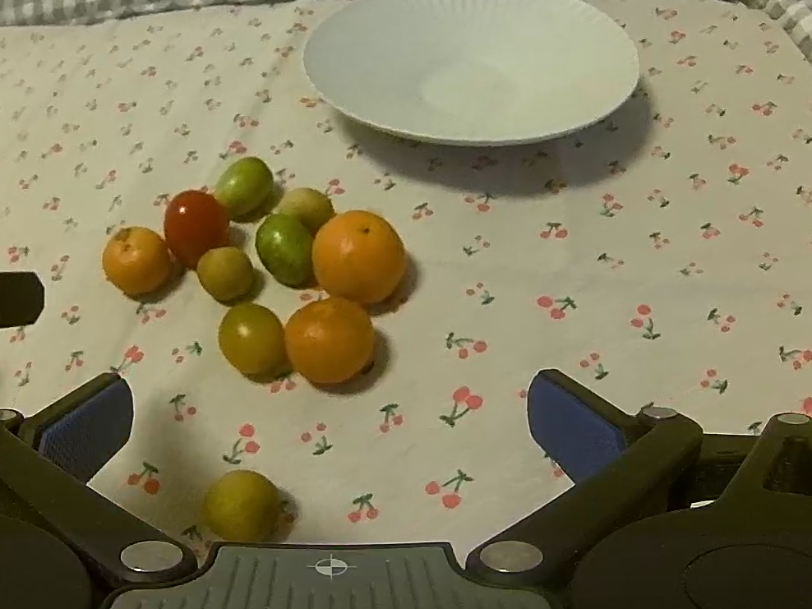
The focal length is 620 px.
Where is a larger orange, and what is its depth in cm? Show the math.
Location: (357, 249)
Edges: (313, 242), (405, 269)
Size in pixels = √((405 − 313)² + (269 − 242)²) = 96 px
Physical size ≈ 4.3 cm
Depth = focal length × physical size / size in pixels = 620 × 4.3 / 96 = 27.8 cm
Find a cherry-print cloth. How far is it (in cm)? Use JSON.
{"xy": [699, 252], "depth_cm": 26.7}
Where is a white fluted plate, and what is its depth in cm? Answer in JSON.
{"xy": [476, 63], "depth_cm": 41.2}
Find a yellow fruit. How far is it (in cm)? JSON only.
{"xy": [242, 505], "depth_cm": 19.5}
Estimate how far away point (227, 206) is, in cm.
33.0
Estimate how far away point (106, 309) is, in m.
0.299
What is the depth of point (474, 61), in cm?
41.3
